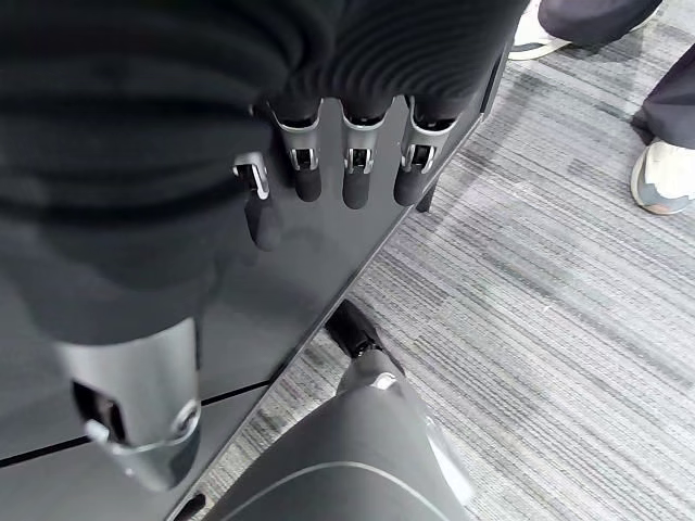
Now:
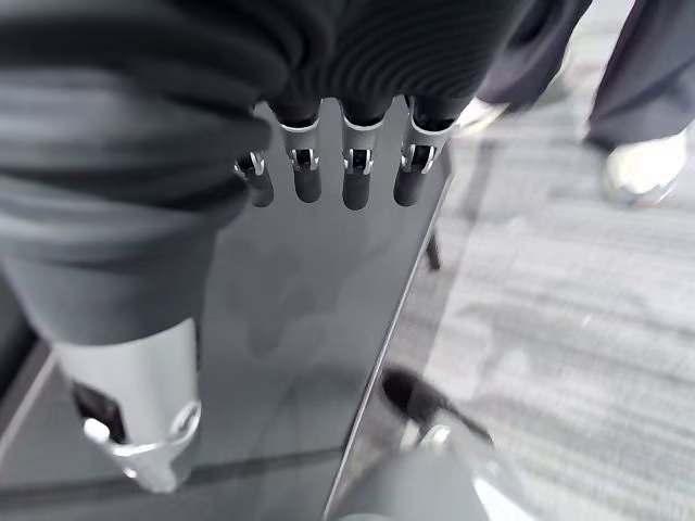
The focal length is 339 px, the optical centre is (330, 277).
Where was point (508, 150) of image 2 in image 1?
[548, 98]
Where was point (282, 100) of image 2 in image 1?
on the gripper
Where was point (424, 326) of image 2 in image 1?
[390, 266]
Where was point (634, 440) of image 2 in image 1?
[541, 423]
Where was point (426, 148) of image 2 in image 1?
on the gripper
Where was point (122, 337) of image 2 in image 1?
on the gripper
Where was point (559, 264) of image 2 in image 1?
[547, 244]
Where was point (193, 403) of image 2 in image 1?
on the gripper
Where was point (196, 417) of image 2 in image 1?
on the gripper
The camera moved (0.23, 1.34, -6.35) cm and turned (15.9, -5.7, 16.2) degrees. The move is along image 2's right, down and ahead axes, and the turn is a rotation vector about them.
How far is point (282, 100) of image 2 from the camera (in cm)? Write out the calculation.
In image 1: it moves with the camera, so can't triangulate
Estimated depth ~ 8.2 cm
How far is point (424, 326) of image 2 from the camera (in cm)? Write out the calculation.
In image 1: (390, 266)
Lens distortion: small
Corrected for the turn = (390, 266) rotated by (-15.9, 5.7, -16.2) degrees = (435, 339)
Parallax in y = 339 - 326 = 13 px
Pixels from centre = 339 - 277 = 62 px
Depth = (focal length * move down - pixels from centre * move ahead) / parallax = (339 * 1.34 - 62 * (-6.35)) / 13 = (454.26 - (-393.7)) / 13 = 847.96 / 13 = 65.2 cm
